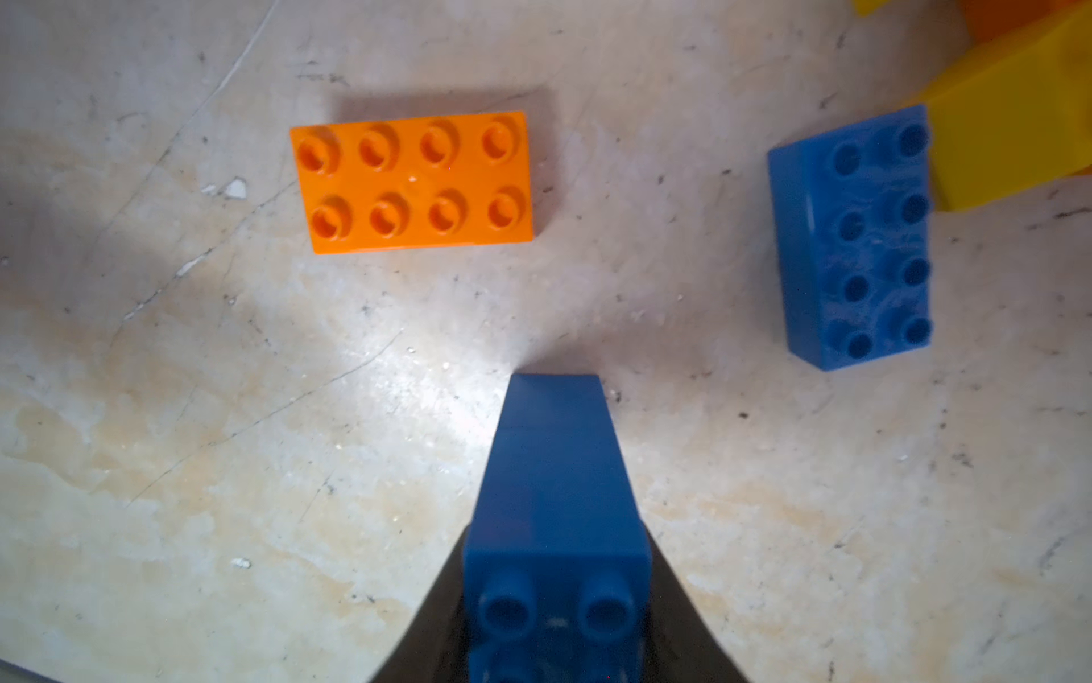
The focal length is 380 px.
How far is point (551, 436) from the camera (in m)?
0.097
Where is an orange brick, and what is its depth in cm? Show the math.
Position in the image: (411, 183)
Edge pixels: (301, 192), (529, 176)
Apparent size = √((529 - 301)² + (192 - 176)²) = 229 px
Physical size ≈ 6.5 cm
Depth = focal length × physical size / apparent size = 380 × 6.5 / 229 = 10.8 cm
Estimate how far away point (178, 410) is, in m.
0.147
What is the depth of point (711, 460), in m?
0.150
